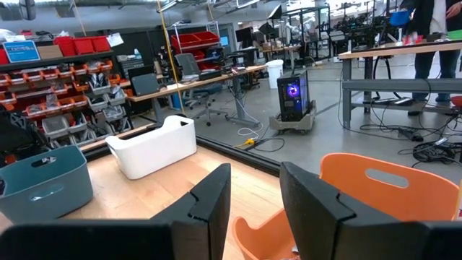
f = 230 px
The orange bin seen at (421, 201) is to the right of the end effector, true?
yes
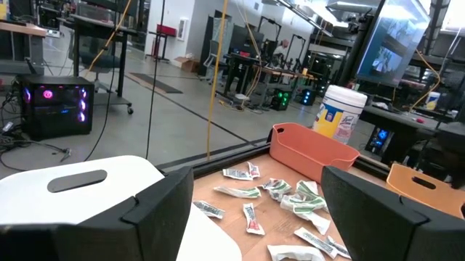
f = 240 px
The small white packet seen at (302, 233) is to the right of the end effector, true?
yes
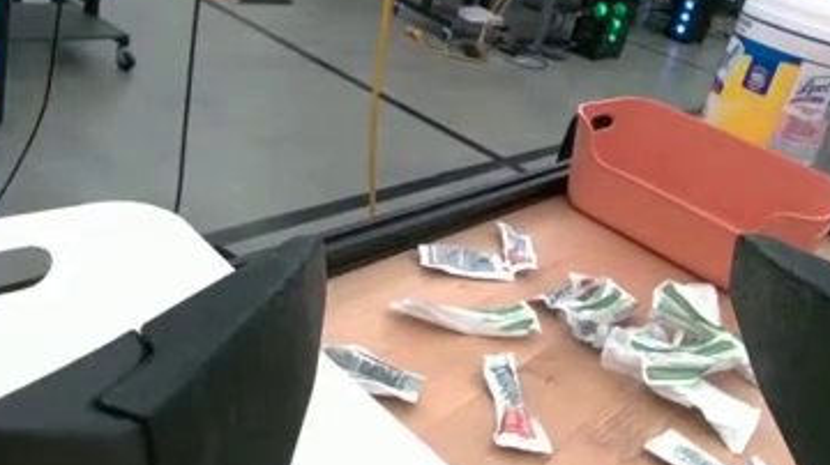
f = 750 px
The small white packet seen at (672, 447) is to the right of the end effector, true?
yes
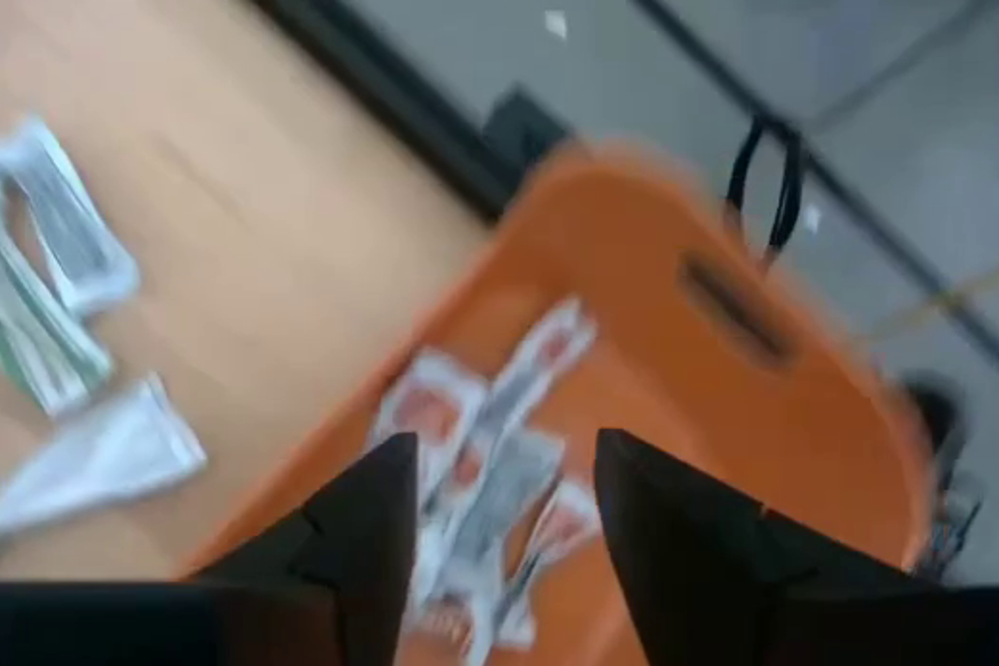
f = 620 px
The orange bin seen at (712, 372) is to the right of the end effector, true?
yes
